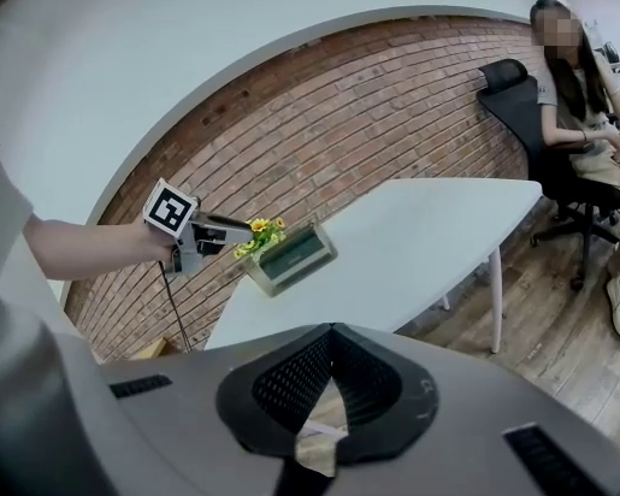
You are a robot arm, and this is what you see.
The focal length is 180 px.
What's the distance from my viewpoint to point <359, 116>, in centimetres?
63.3 cm
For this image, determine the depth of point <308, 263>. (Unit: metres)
0.419 m
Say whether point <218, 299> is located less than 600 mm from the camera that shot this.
no
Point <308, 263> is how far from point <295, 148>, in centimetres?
49.7 cm
